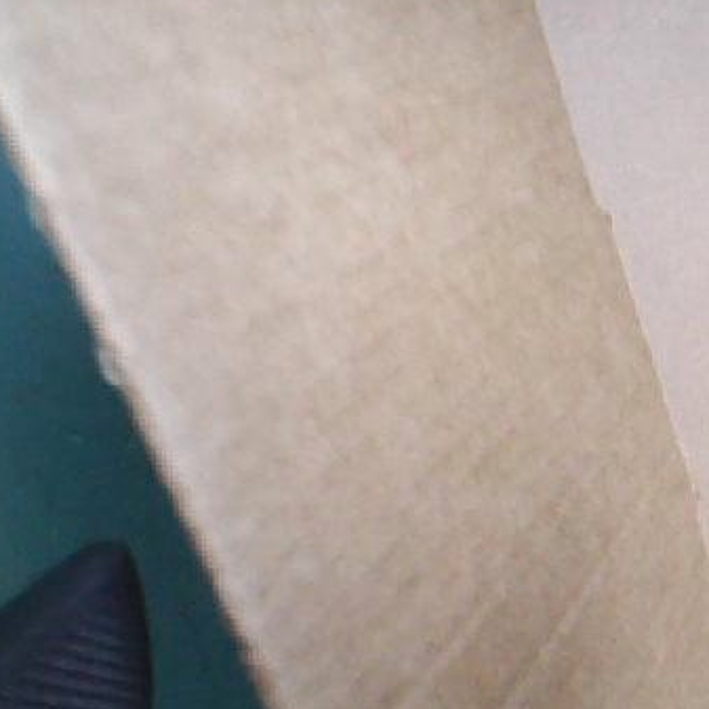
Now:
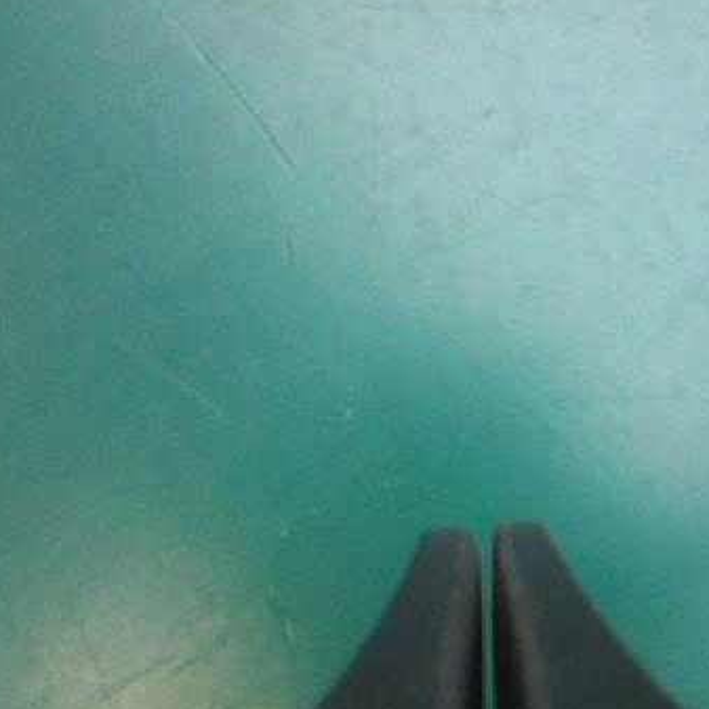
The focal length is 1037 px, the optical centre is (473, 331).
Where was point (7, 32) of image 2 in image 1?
out of view
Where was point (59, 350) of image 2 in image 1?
out of view
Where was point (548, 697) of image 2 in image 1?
on the gripper
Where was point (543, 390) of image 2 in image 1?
out of view
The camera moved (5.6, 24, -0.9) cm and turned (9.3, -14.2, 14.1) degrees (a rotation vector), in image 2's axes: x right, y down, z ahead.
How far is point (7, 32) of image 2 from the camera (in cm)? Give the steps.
Same point in image 1: out of view, so can't triangulate
Estimated depth ≈ 21.1 cm
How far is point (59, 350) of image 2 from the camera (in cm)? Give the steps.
Same point in image 1: out of view, so can't triangulate
Estimated depth ≈ 20.7 cm
